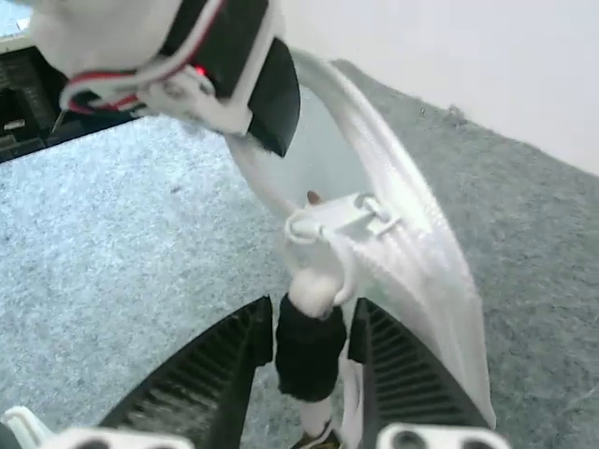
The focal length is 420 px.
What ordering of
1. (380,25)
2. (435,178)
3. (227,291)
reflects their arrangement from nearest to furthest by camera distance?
(227,291) → (435,178) → (380,25)

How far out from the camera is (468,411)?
85 millimetres

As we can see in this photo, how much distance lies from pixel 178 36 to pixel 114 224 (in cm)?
38.6

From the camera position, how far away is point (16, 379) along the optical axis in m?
0.313

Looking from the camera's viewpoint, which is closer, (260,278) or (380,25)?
(260,278)

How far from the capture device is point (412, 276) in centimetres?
13.7

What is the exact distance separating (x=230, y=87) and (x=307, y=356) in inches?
3.15

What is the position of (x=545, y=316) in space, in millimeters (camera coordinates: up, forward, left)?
(-72, 334, -186)

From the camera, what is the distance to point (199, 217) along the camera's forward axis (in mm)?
447

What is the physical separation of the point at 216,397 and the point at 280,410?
21.6 centimetres

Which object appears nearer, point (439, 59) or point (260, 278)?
point (260, 278)

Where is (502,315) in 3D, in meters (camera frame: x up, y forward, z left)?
(-0.072, 0.336, -0.153)

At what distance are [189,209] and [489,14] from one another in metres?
0.420

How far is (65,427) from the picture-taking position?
284 mm

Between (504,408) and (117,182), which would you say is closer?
(504,408)

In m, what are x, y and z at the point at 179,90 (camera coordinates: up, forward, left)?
(0.035, 0.108, 0.033)

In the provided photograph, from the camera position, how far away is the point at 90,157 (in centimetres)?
56.1

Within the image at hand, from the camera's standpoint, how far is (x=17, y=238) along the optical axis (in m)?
0.439

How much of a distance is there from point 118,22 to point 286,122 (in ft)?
0.206

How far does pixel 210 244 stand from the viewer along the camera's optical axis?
412mm

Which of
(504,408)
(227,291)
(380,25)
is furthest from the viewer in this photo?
(380,25)

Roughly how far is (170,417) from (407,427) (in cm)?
4.5

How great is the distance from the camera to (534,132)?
1.709 feet
